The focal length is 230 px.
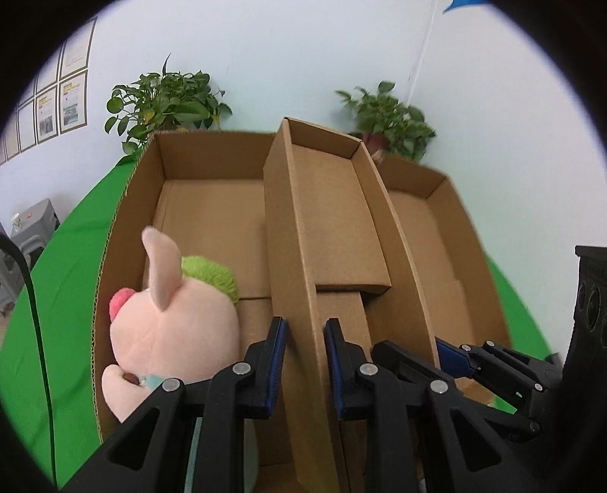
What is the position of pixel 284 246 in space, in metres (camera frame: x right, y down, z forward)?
(-0.012, -0.010, 0.139)

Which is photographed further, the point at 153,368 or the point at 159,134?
the point at 159,134

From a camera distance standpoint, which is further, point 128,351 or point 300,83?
point 300,83

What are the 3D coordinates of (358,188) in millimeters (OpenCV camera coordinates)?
(48, -66, 194)

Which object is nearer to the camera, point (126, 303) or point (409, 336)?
point (126, 303)

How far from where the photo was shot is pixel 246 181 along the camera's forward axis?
275 millimetres

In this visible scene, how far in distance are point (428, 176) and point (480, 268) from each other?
0.165 meters

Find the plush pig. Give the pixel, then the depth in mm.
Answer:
[178, 326], 115 mm

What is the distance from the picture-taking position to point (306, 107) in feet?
2.658

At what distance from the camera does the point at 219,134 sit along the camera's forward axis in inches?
8.36

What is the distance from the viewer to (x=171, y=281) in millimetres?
122

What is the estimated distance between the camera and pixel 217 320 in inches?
5.41

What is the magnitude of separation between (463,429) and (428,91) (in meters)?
1.117

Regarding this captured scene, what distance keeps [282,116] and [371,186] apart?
33.53 inches

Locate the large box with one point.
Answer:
[125, 212]

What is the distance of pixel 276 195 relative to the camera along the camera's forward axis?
0.159 meters

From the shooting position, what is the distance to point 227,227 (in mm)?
240

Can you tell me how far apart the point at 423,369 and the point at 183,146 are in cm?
29.0

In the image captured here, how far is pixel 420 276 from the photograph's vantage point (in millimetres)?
287
